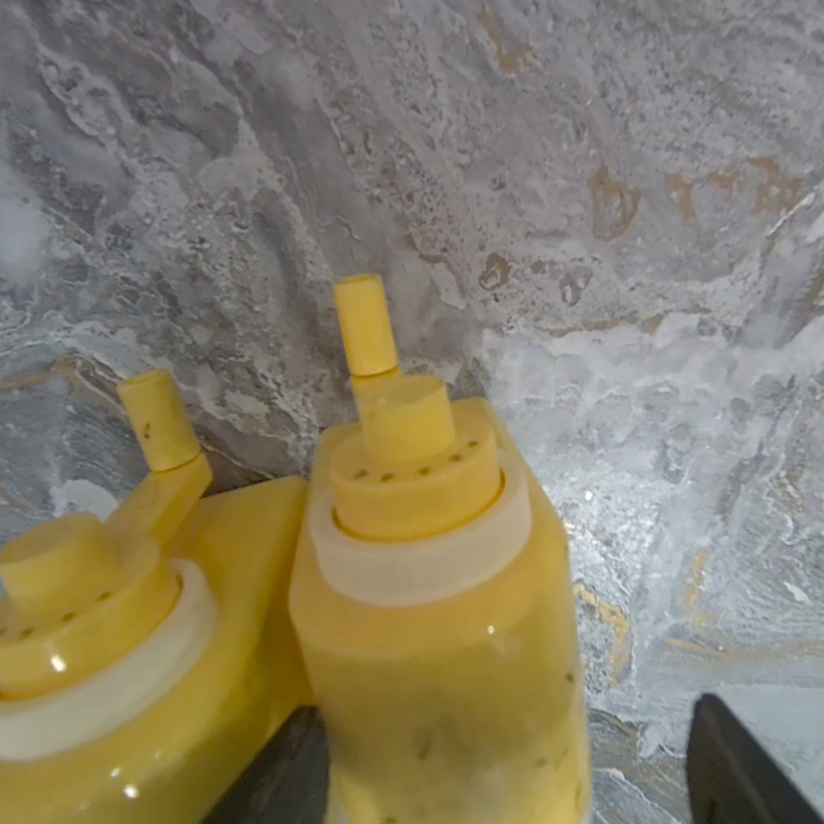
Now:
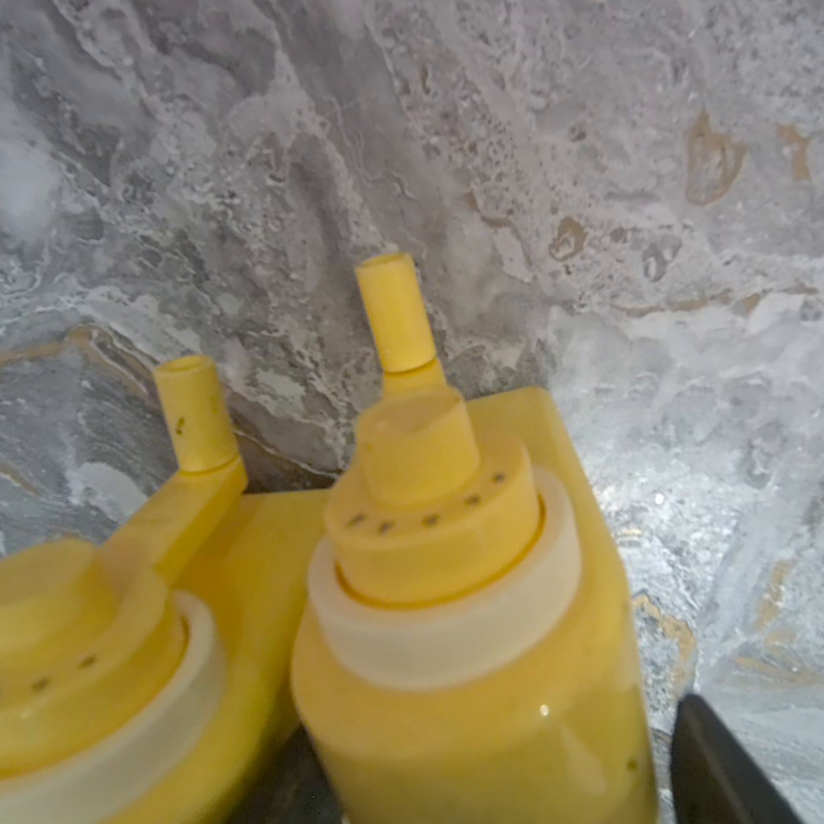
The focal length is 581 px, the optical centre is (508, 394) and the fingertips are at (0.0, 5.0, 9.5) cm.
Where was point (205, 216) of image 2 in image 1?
[178, 259]
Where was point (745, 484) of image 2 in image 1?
[662, 480]
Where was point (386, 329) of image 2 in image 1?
[358, 337]
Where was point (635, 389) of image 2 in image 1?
[560, 399]
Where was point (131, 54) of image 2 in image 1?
[113, 125]
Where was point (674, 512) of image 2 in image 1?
[602, 507]
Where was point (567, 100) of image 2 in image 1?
[488, 157]
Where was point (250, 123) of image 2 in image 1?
[217, 180]
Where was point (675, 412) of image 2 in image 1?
[596, 417]
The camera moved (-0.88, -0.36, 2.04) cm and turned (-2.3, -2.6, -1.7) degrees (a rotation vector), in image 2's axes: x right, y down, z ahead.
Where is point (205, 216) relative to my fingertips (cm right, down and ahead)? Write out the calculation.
Same point in image 1: (178, 259)
Lens distortion: small, but non-square pixels can throw off triangulation
Depth ≈ 11.8 cm
Right of the camera ≈ -6.2 cm
Down from the camera ≈ -3.4 cm
Offset = (right, down, depth) − fingertips = (-6.2, -3.4, 11.8) − (0.0, 5.0, 9.5) = (-6.2, -8.4, 2.3) cm
If I closed now, would that point be between the fingertips? no
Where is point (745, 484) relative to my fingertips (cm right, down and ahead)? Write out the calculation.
Same point in image 1: (662, 480)
Lens distortion: small
Without the rotation = (662, 480) rotated by (2.3, 2.6, 1.7) degrees = (687, 462)
Disparity in x = 687 − 745 = -58 px
Pixels from centre = 687 − 508 = 179 px
Depth = (focal length × move right − pixels from centre × move ahead) ÷ disparity = (581 × (-0.88) − 179 × 2.04) ÷ (-58) = (-511.28 − 365.16) ÷ (-58) = -876.44 ÷ (-58) = 15.1 cm
Right of the camera ≈ 6.1 cm
Down from the camera ≈ 2.2 cm
Offset = (right, down, depth) − fingertips = (6.1, 2.2, 15.1) − (0.0, 5.0, 9.5) = (6.1, -2.8, 5.6) cm
If I closed now, would that point be between the fingertips? no
